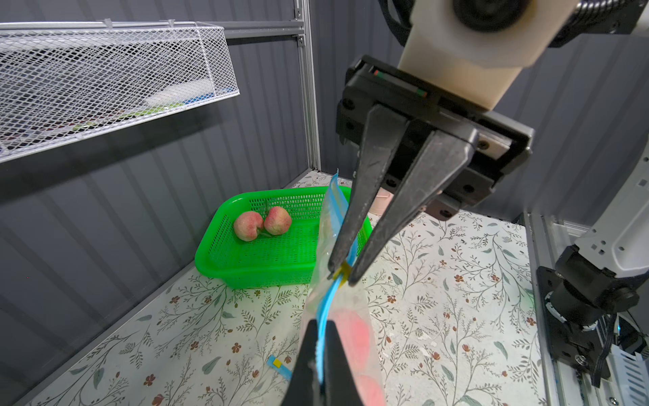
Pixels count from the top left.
### Estimate the camera's range to the spot at (172, 198). Report lengths in inches.
20.3 inches.

### Guess how far the spot at (560, 64) is from the lens. Report lengths in inches.
19.3 inches.

### Which is closer: the spot at (420, 131), the spot at (116, 335)?
The spot at (420, 131).

### Say which is more distant from the camera: the spot at (576, 189) or the spot at (387, 295).
The spot at (576, 189).

### At what distance from the camera does the spot at (443, 167) appear (inches)?
4.1 inches.

### Measure the straight-line distance from the spot at (420, 131) to the spot at (443, 167). Report lengths in inches.
0.8 inches.

